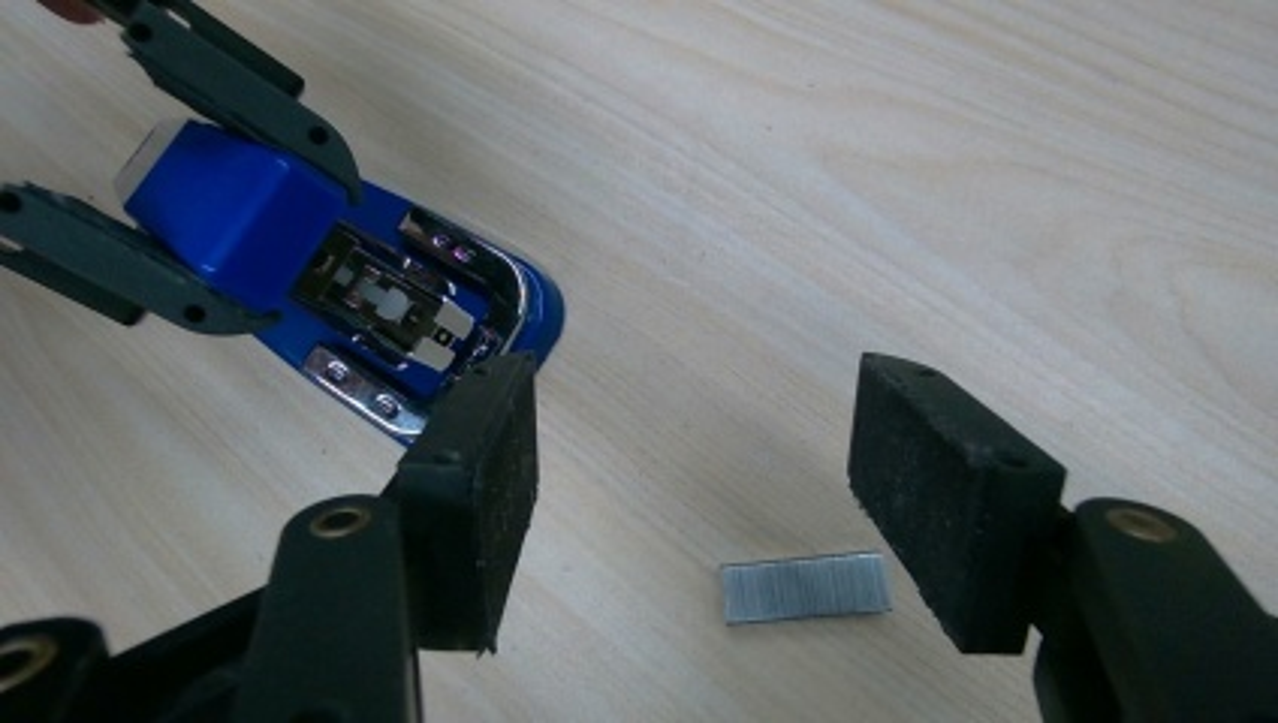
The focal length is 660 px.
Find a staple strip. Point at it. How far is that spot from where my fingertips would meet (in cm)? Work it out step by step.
Where the fingertips would meet: at (689, 399), depth ~ 11.2 cm
Staple strip: at (806, 588), depth ~ 14.3 cm
Ahead = object depth - fingertip depth = 14.3 - 11.2 = 3.1 cm
Right of the fingertips ~ 2.8 cm
Down from the fingertips ~ 4.3 cm
Distance = sqrt(ahead**2 + right**2 + down**2) = sqrt(3.1**2 + 2.8**2 + 4.3**2) = 6.0 cm
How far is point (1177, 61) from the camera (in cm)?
16.7
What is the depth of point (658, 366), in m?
0.170
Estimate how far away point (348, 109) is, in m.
0.210
